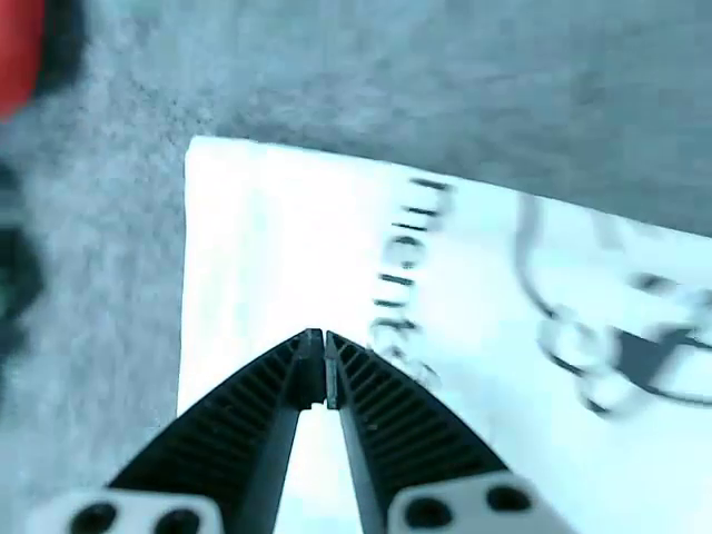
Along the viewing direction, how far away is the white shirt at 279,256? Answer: 14.9 centimeters
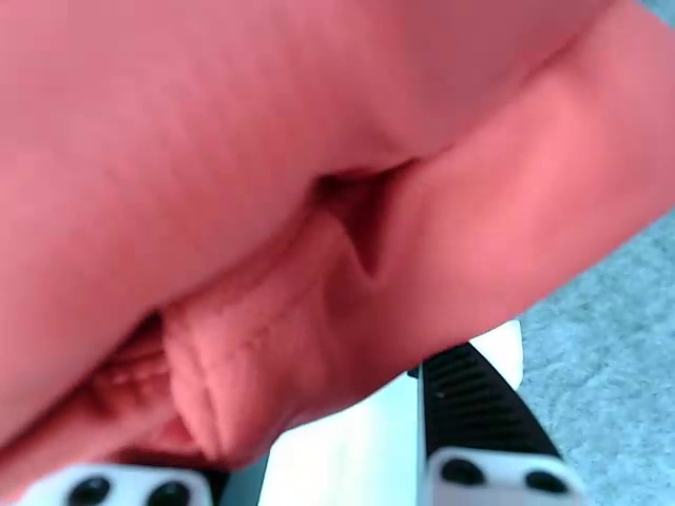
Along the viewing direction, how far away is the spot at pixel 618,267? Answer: 13.1 centimeters
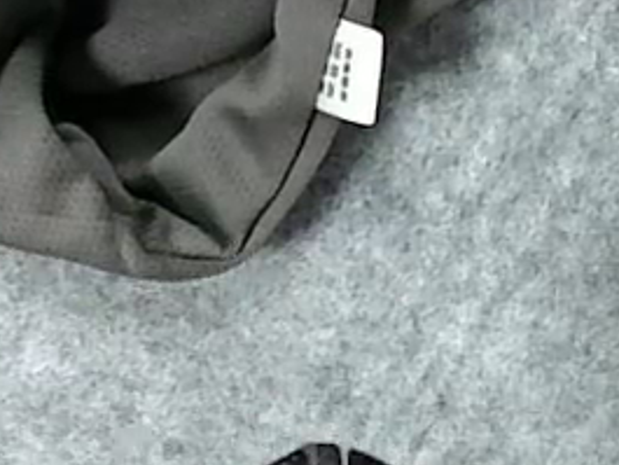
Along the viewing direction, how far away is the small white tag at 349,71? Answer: 17.1 centimeters
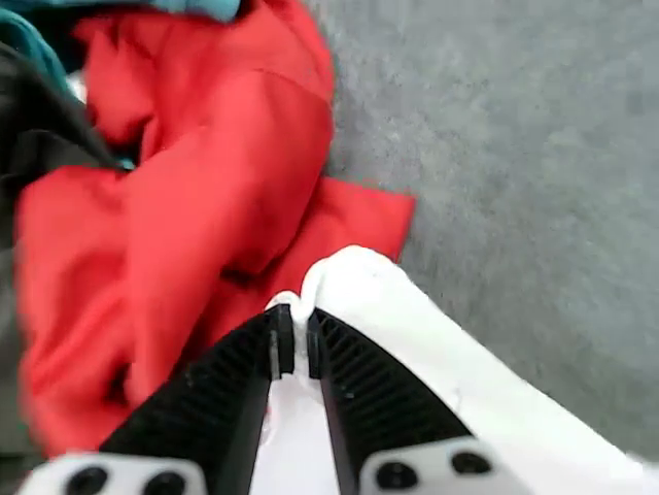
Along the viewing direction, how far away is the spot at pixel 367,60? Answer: 21.6 centimeters
